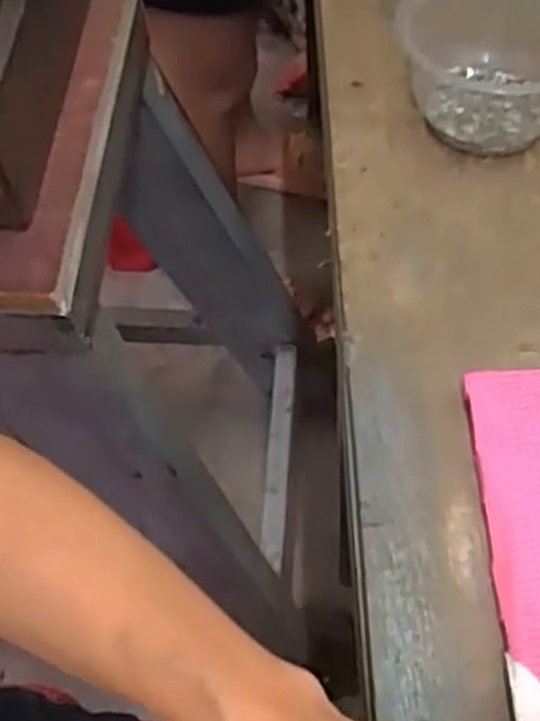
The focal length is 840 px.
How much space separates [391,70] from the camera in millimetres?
544

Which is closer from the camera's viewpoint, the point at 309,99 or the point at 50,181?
the point at 50,181

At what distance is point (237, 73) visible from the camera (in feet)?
3.007

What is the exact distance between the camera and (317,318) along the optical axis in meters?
1.237

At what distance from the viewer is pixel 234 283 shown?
0.957 metres

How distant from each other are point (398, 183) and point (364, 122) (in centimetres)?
5.1

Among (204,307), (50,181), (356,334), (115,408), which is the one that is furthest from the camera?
(204,307)

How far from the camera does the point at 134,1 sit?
649 millimetres

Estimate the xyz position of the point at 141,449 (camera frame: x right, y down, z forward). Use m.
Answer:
(-0.096, 0.070, 0.666)

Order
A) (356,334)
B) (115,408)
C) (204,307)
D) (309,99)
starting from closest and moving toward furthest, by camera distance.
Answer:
(356,334) → (115,408) → (204,307) → (309,99)

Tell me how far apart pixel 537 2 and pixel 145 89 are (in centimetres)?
35.1

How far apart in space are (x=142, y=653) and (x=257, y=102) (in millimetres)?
1415

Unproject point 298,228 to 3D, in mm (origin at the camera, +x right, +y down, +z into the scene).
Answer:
(51, -211, 1379)

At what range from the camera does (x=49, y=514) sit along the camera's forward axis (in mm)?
360

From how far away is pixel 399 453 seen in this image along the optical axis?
401 mm

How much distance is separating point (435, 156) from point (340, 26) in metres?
0.118

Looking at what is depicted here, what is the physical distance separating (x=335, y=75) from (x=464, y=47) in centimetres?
8.1

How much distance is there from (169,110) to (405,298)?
0.381m

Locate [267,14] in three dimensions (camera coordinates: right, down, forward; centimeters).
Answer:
(0.5, -61.0, 154.6)

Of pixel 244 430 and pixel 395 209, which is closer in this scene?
pixel 395 209

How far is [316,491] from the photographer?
1053 millimetres

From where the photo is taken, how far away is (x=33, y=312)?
529 millimetres
